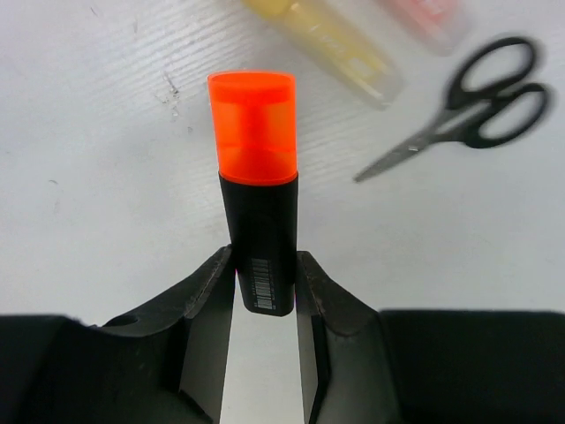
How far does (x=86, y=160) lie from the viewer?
0.668ft

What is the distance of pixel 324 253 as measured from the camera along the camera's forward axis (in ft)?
0.803

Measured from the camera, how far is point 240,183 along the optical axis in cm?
11.6

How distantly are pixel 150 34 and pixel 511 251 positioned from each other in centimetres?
27.6

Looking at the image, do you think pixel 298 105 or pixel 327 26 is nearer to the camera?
pixel 327 26

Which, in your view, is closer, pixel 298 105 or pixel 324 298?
pixel 324 298

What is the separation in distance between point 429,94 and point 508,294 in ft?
0.594

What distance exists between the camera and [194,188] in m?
0.216

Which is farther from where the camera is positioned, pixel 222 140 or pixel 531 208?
pixel 531 208

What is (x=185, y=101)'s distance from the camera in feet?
0.624

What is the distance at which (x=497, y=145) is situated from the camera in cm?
21.0

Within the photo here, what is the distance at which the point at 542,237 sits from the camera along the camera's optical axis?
0.810 ft

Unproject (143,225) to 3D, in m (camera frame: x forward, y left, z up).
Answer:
(0.227, 0.090, -0.006)

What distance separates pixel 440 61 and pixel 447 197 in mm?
86

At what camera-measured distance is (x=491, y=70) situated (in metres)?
0.189

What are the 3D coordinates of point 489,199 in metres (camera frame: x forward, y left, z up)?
(0.229, -0.141, 0.012)

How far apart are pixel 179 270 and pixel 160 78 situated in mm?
129

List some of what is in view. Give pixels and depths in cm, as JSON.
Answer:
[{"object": "yellow pen", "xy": [328, 41], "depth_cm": 17.3}]
